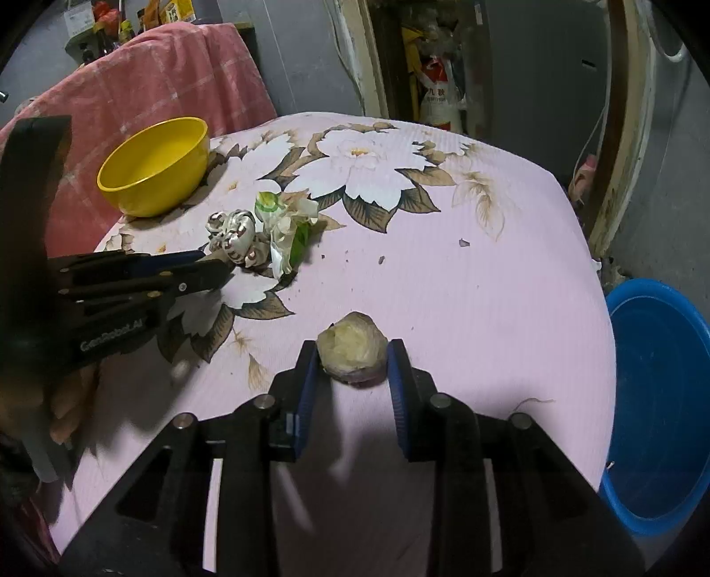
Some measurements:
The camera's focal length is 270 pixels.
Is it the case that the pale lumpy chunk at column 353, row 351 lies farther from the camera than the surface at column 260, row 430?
yes
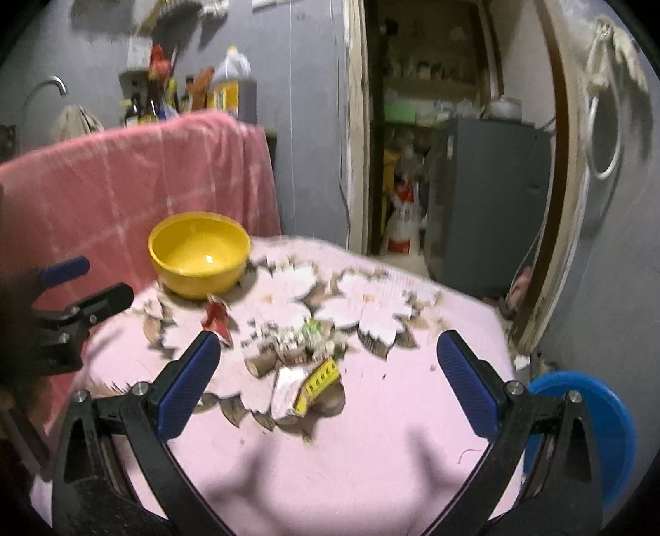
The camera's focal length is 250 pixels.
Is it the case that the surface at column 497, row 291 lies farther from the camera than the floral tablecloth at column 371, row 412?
yes
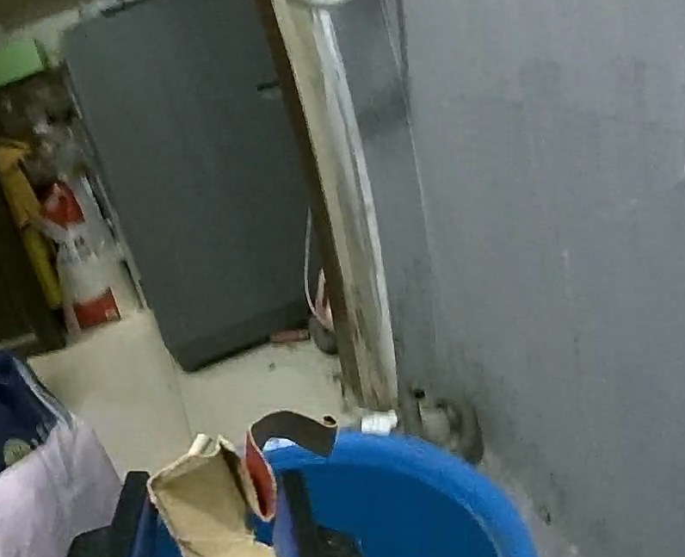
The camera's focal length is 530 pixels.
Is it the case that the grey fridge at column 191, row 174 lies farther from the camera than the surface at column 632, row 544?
yes
